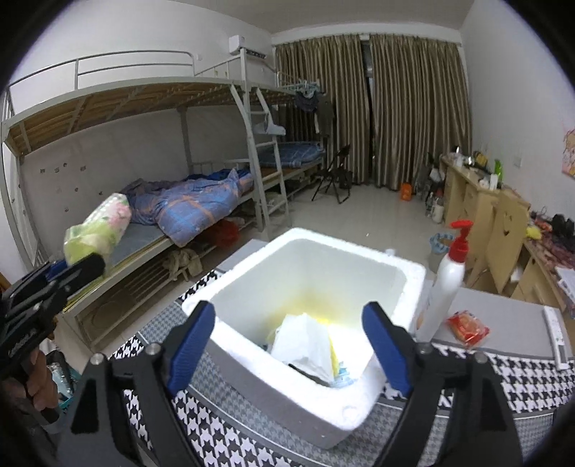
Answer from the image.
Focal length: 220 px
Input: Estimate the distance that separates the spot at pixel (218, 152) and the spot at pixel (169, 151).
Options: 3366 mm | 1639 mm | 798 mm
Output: 798 mm
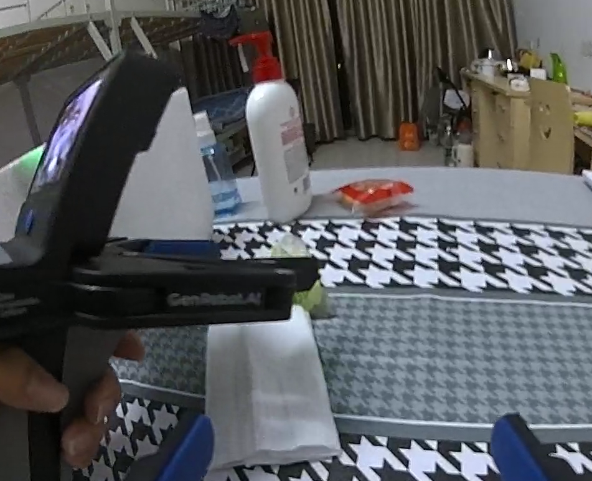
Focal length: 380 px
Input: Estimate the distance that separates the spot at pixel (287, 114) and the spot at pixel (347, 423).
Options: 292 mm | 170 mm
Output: 292 mm
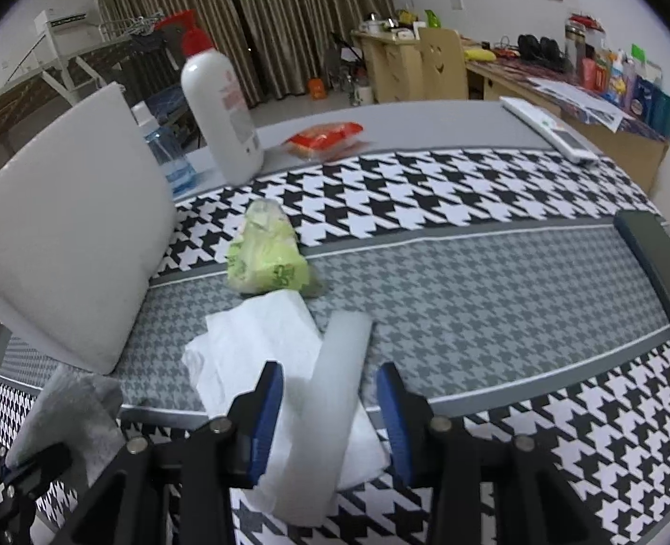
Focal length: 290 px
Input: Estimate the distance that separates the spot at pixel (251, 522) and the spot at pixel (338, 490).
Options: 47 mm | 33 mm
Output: 47 mm
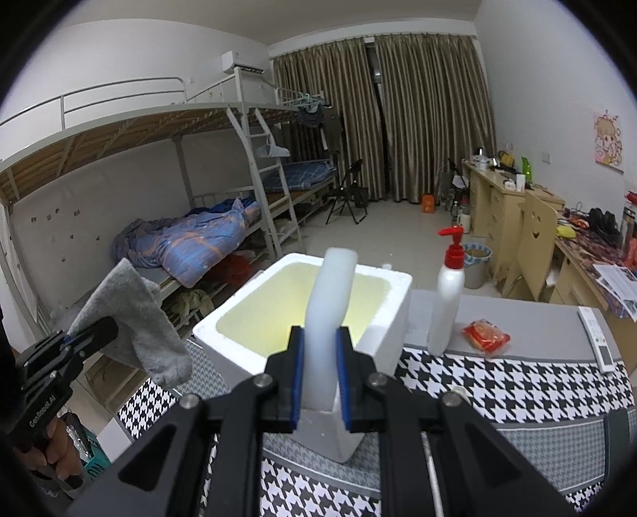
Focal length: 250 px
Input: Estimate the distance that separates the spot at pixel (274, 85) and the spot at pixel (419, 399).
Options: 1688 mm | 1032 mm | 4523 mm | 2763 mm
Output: 4523 mm
